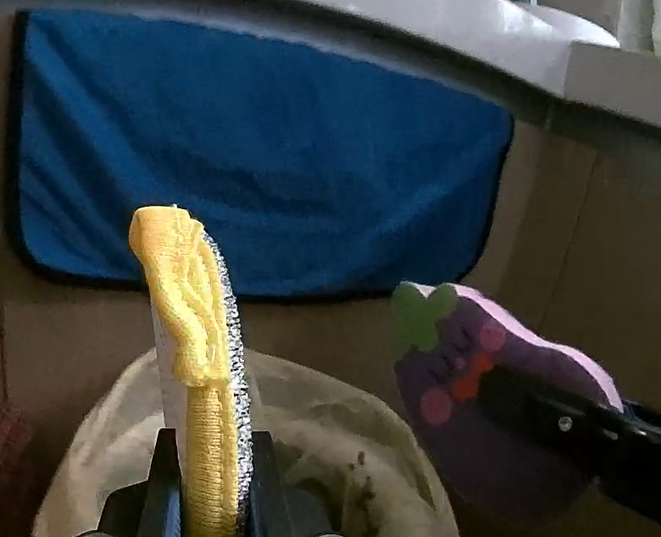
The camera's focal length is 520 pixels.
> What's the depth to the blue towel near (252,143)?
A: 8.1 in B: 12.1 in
B
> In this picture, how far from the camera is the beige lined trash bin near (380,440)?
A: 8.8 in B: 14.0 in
B
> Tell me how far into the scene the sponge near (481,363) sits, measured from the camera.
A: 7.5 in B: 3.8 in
A
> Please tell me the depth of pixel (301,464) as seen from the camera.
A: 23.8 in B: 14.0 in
B
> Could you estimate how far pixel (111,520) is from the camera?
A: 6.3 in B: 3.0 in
B
